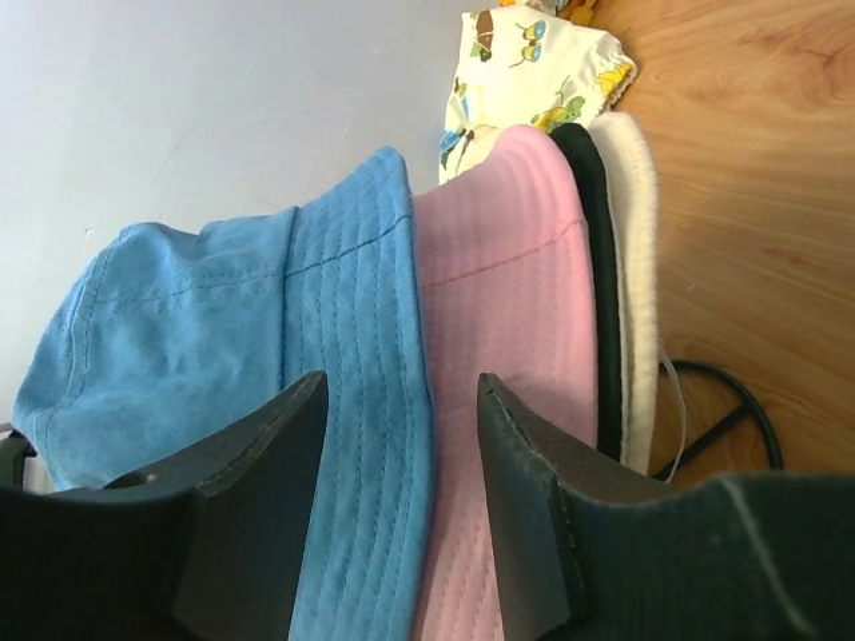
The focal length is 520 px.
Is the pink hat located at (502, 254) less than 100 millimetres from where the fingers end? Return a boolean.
True
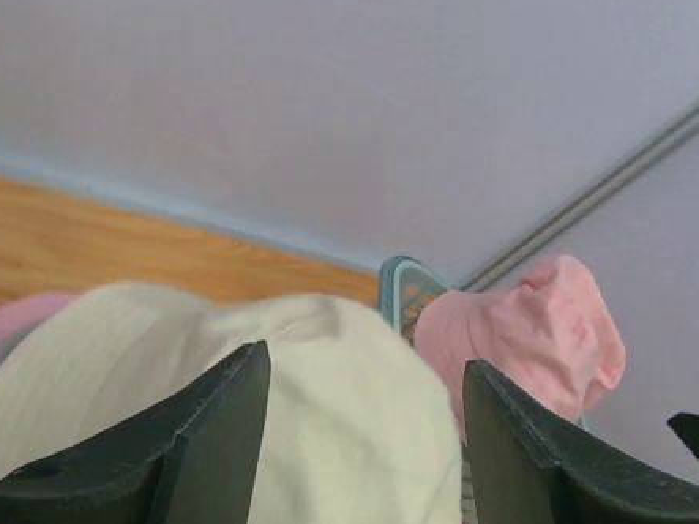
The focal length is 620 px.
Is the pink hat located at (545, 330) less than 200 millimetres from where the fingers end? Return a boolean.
False
